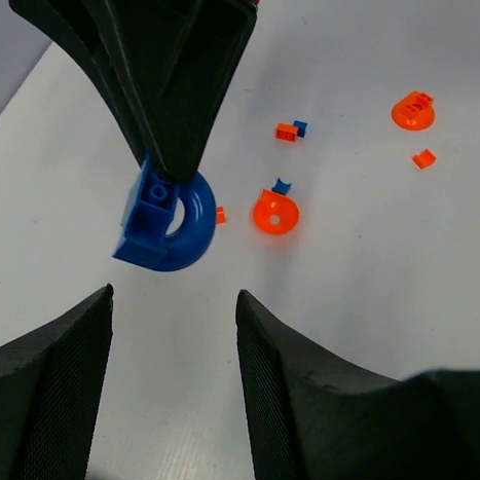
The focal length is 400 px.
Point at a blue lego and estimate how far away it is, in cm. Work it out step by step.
Position in the image: (147, 247)
Edge pixels: (153, 269), (181, 183)
Size in pixels = √((181 - 153)² + (269 - 183)²) = 90 px
Real size ≈ 3.6 cm
Distance from the camera = focal length × real size / size in pixels = 400 × 3.6 / 90 = 16.0 cm
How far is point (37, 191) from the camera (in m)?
0.496
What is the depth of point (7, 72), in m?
0.560
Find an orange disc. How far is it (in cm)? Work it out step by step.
Position in the image: (275, 213)
Edge pixels: (256, 204), (296, 224)
Size in pixels = √((296 - 256)² + (224 - 204)²) = 45 px
Real size ≈ 4.5 cm
Distance from the camera = focal length × real size / size in pixels = 400 × 4.5 / 45 = 40.0 cm
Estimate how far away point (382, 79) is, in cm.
49.4
